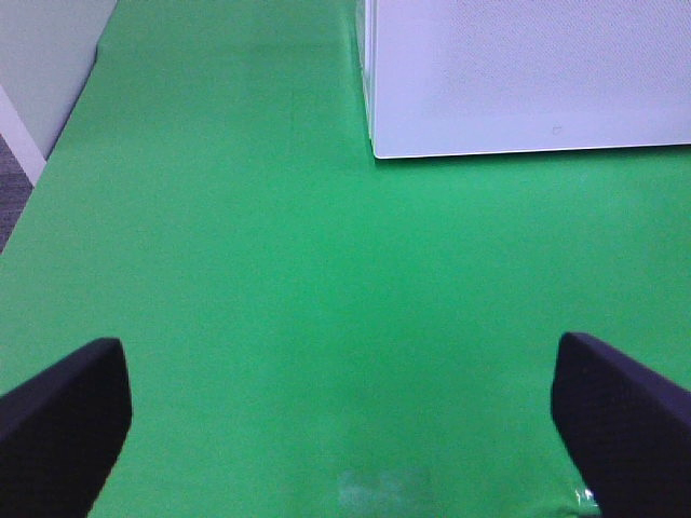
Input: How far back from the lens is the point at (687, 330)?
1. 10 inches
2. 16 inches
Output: 2.
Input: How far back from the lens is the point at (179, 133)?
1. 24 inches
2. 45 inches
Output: 1.
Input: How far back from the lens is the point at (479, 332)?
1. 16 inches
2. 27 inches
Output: 1.
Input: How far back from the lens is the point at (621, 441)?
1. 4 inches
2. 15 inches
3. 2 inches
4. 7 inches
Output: 1.
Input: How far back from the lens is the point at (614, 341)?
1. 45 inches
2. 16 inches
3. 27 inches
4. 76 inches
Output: 2.
